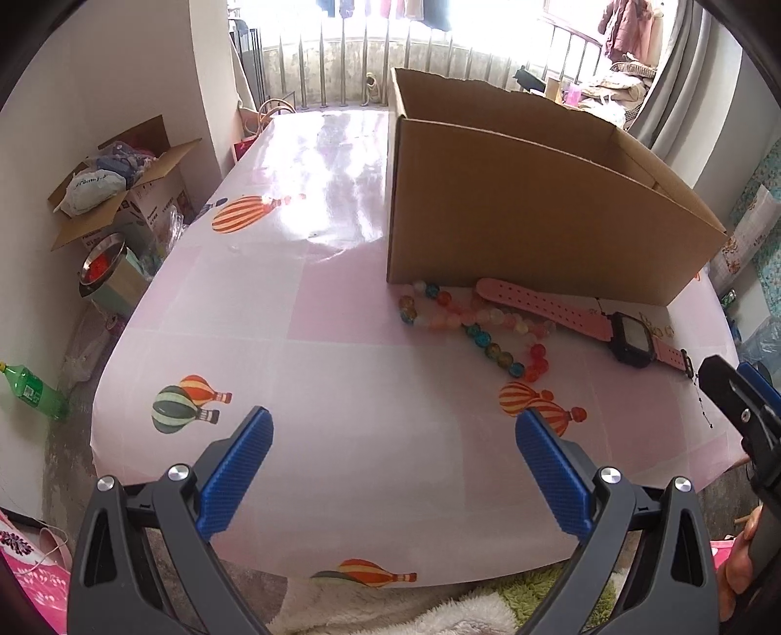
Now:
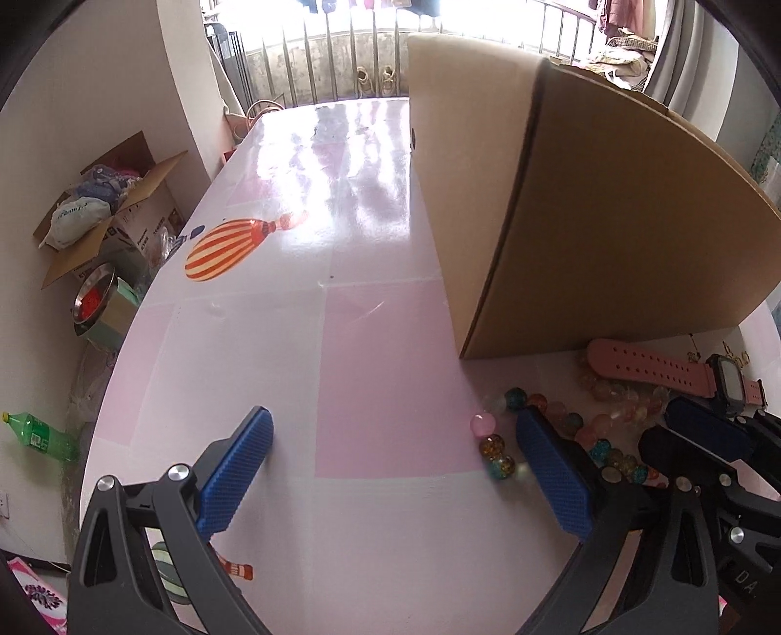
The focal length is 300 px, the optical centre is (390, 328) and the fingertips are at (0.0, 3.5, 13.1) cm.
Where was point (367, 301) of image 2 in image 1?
[337, 248]
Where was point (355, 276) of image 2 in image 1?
[332, 234]
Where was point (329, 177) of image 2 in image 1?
[325, 172]
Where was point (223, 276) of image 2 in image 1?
[241, 231]
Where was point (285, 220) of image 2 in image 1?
[288, 199]
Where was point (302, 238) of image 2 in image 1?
[299, 211]
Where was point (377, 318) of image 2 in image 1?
[342, 257]
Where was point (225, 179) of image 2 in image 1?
[242, 167]
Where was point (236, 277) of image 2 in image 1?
[250, 231]
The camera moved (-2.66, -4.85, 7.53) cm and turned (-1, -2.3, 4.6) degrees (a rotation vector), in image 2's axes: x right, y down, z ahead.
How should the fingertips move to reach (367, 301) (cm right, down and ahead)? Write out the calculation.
In image 1: (337, 248)
Lens distortion: too large to triangulate
Estimated depth ~ 14.9 cm
Right of the camera = (x - centre x) * depth / focal length = (367 - 390) * 14.9 / 300 = -1.1 cm
Down from the camera = (y - centre y) * depth / focal length = (301 - 328) * 14.9 / 300 = -1.3 cm
Offset = (right, down, depth) - fingertips = (-1.1, -1.3, 14.9) - (0.0, 3.5, 13.1) = (-1.1, -4.8, 1.8) cm
Would the fingertips close on that exact spot? no
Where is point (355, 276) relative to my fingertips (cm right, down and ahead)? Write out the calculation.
In image 1: (332, 234)
Lens distortion: too large to triangulate
Estimated depth ~ 15.9 cm
Right of the camera = (x - centre x) * depth / focal length = (355 - 390) * 15.9 / 300 = -1.9 cm
Down from the camera = (y - centre y) * depth / focal length = (276 - 328) * 15.9 / 300 = -2.8 cm
Offset = (right, down, depth) - fingertips = (-1.9, -2.8, 15.9) - (0.0, 3.5, 13.1) = (-1.9, -6.3, 2.8) cm
Would the fingertips close on that exact spot? no
